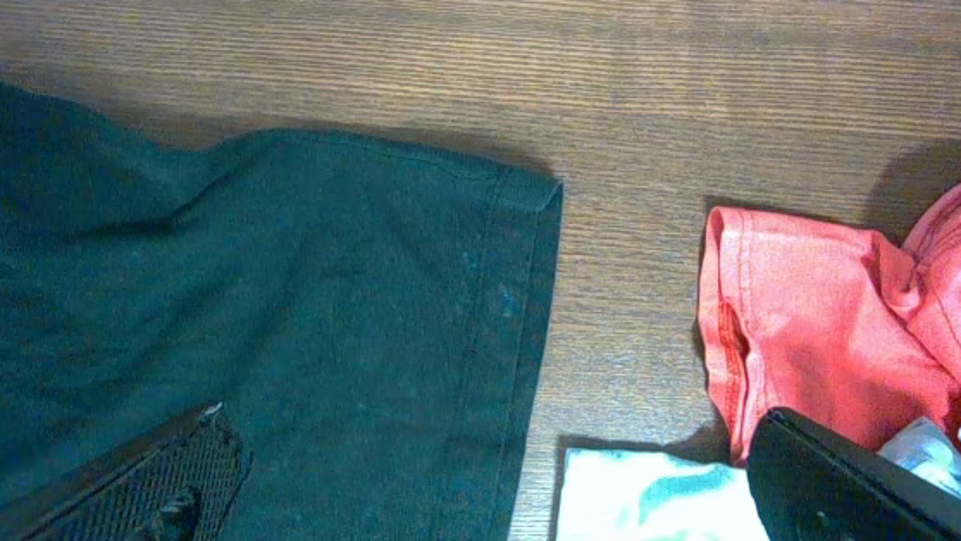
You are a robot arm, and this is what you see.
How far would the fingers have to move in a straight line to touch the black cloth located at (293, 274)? I'd put it at 17.8 centimeters.
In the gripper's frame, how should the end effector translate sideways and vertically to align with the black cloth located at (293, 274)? It's 8.9 centimeters left and 5.0 centimeters down.
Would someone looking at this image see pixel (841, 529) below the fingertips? Yes.
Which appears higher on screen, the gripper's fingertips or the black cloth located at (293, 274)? The black cloth located at (293, 274) is higher in the image.
